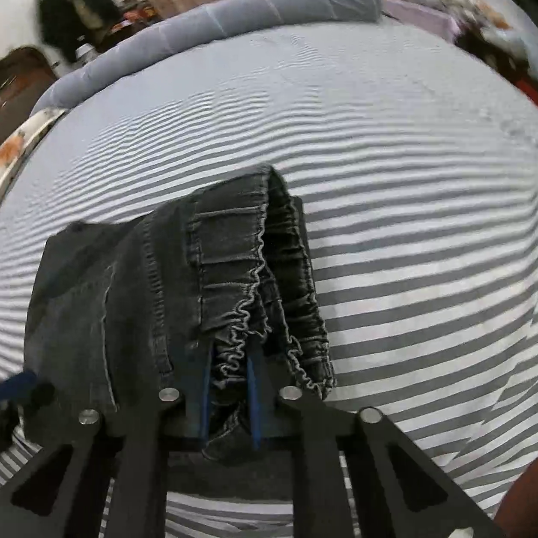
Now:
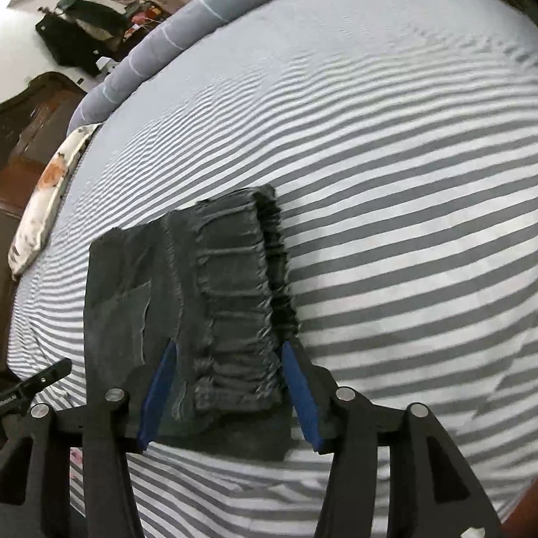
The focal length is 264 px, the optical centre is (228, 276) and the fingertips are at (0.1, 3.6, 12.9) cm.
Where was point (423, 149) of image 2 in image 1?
[434, 197]
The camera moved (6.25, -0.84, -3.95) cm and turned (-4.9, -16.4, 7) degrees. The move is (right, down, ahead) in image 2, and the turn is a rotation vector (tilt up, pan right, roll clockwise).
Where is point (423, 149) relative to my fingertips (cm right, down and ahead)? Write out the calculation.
Match in image 1: (434, 197)
Lens distortion: too large to triangulate
Estimated depth ≈ 15.1 cm
Right of the camera ≈ 15.7 cm
Down from the camera ≈ -10.2 cm
From the fingertips = (right, down, depth) − fingertips = (15.7, -10.2, 15.1) − (0.1, 3.6, 12.9) = (15.6, -13.8, 2.2) cm
If I closed now, would that point be between the fingertips? no
